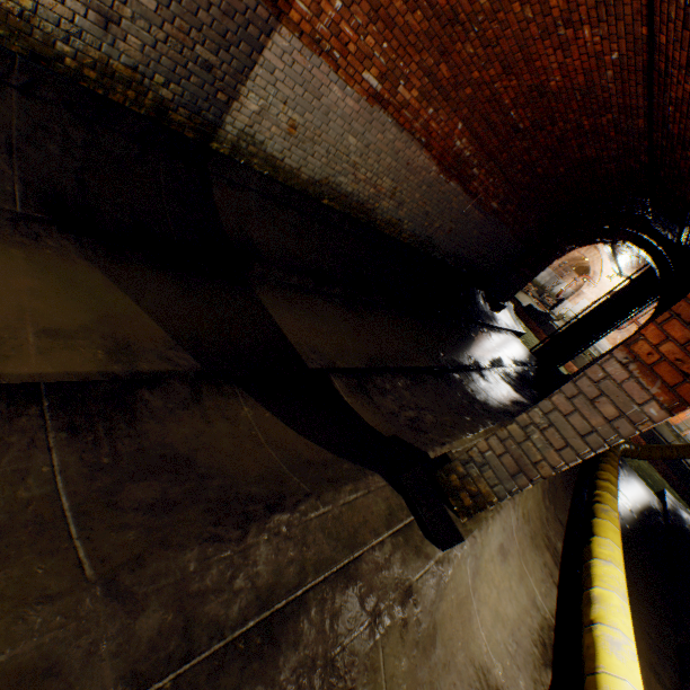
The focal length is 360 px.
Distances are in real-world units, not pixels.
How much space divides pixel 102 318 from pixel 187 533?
1.90m

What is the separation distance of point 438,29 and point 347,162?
1975 millimetres

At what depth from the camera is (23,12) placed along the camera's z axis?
3.07 meters

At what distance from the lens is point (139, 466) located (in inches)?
83.3

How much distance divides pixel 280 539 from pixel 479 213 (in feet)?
28.5

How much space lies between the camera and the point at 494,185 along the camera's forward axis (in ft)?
26.2

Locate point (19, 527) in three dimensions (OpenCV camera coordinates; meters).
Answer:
(-1.41, 0.79, 1.59)

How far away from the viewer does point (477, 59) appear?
5.08 meters

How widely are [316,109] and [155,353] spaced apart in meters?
3.92

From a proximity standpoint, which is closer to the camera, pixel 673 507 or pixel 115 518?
pixel 115 518

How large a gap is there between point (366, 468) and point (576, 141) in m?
7.75

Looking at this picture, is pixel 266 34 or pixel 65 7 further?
pixel 266 34

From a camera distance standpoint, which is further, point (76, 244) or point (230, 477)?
point (76, 244)

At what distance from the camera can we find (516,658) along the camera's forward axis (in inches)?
118

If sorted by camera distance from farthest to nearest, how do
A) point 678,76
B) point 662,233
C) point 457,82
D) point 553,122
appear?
point 662,233, point 553,122, point 457,82, point 678,76

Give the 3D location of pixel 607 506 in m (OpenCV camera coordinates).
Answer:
(3.78, 2.33, 5.15)

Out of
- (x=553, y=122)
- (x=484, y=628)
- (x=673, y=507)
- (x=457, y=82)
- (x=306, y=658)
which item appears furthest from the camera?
(x=673, y=507)

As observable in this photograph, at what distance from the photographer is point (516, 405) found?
22.2ft

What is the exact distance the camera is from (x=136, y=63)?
3.65m

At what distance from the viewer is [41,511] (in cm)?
168

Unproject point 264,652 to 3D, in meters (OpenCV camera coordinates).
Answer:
(-0.37, 1.41, 1.65)

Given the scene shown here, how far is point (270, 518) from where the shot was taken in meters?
2.10

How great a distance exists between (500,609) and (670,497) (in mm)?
12076
